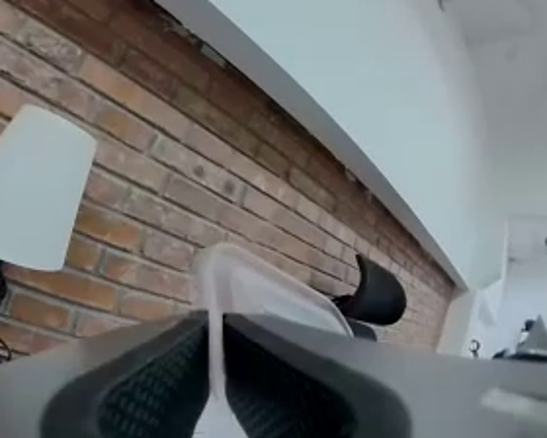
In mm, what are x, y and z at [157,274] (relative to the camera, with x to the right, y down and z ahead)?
(-220, 113, 543)

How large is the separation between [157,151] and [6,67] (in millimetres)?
302

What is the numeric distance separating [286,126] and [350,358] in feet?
2.389

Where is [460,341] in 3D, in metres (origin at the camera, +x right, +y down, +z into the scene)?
(1.534, 1.012, 2.288)

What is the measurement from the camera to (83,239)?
0.431m

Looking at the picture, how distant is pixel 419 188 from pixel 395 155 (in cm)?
25.9

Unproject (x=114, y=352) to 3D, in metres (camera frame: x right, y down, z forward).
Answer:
(-0.043, 0.040, 0.074)

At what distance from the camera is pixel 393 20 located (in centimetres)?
92.1

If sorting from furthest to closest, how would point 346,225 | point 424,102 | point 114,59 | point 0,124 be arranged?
point 424,102
point 346,225
point 114,59
point 0,124

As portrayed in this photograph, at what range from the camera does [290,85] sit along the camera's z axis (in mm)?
579

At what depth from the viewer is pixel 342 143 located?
0.767 meters

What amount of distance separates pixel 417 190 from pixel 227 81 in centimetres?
83.4

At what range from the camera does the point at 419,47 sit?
3.637 ft

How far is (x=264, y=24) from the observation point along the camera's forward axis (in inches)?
19.14

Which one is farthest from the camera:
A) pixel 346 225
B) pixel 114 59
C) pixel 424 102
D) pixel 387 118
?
pixel 424 102

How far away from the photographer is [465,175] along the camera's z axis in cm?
176.7

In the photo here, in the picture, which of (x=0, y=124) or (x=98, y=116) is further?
(x=98, y=116)

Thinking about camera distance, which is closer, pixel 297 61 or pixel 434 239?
pixel 297 61

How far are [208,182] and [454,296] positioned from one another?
8.296 feet

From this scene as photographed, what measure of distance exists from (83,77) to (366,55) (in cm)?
74.0

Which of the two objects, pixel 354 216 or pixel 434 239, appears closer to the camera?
pixel 354 216

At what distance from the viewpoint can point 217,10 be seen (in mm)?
414

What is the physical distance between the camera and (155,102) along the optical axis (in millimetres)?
492
